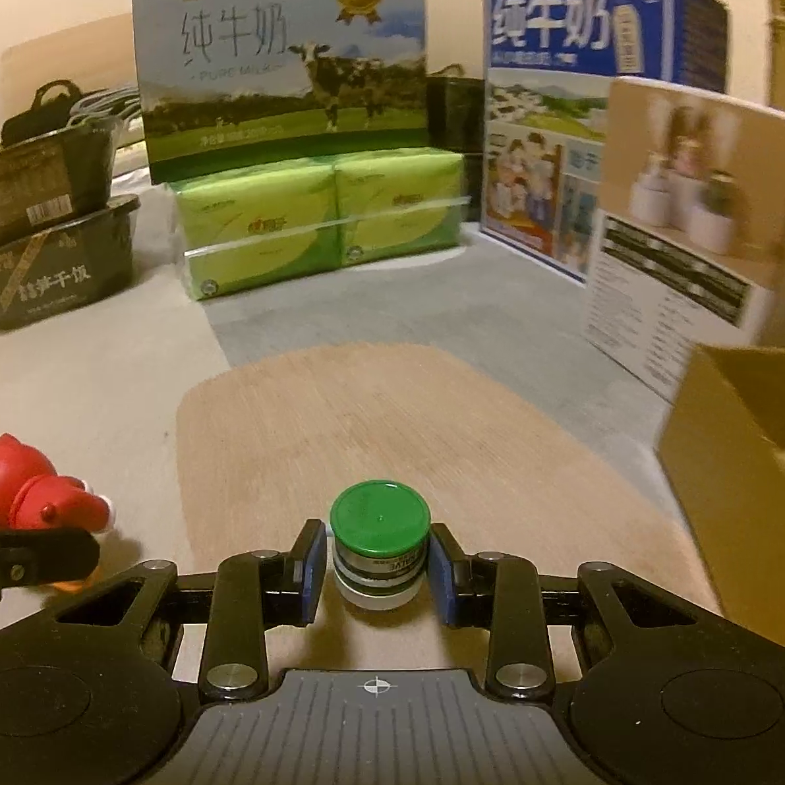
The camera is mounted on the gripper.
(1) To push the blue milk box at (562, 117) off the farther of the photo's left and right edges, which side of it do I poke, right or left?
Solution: Right.
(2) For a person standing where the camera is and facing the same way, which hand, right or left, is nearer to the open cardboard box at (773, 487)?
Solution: Right.
